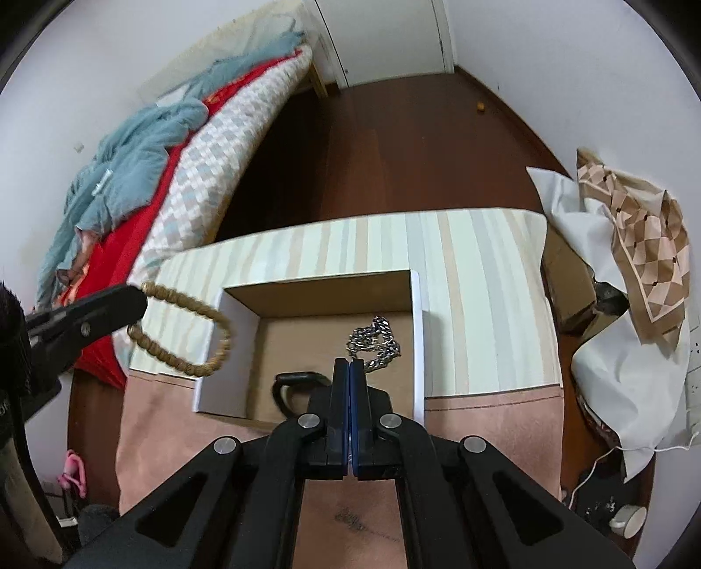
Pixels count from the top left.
- How big is the depth gap between pixel (x=369, y=128) and the tabletop near (x=351, y=523)? Use a full sentence.
- Compared with the tabletop near (x=351, y=523), pixel (x=369, y=128) is farther from the lens by 40.9 inches.
- Measure the straight-line distance from the tabletop near (x=351, y=523) to pixel (x=216, y=340). Use a full sentence.
- A string stretched from the tabletop near (x=351, y=523) to pixel (x=216, y=340) would measure 8.0 inches.
- Estimate depth: pixel (x=216, y=340). Use a full sentence.
- Pixel (x=216, y=340) is at a depth of 8.6 inches.
- is pixel (x=371, y=115) more distant from the lens than pixel (x=527, y=100)
Answer yes or no.
- Yes.
- Less than 8 inches between the lens and pixel (x=568, y=209)? Answer yes or no.
- No.
- What is the true 3D distance from pixel (x=380, y=426) to pixel (x=568, y=209)? Use a full sentence.
- distance from pixel (x=380, y=426) to pixel (x=568, y=209) is roughly 28.7 inches
